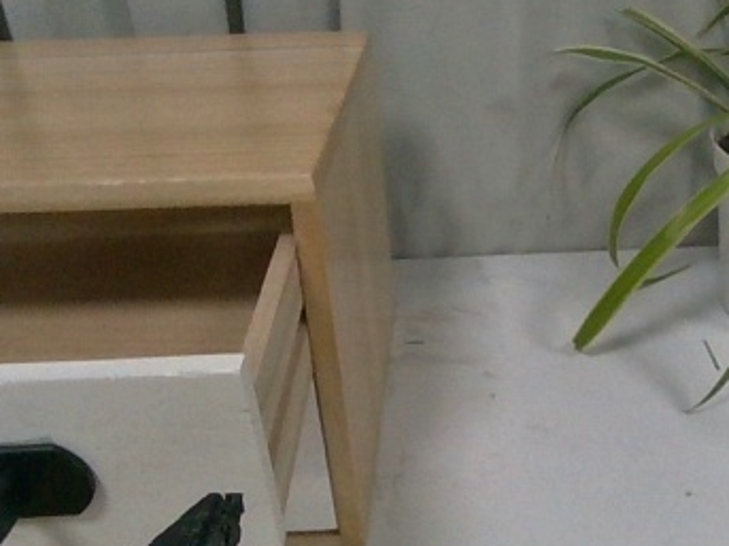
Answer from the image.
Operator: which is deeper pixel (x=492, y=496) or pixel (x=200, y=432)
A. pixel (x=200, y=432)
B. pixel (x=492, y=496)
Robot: B.
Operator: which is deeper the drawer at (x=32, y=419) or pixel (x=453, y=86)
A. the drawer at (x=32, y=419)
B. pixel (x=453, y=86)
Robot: B.
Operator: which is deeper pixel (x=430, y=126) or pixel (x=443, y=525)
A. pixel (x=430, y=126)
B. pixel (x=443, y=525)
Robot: A.
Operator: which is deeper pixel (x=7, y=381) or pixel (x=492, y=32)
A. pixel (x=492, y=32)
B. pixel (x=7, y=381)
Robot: A.
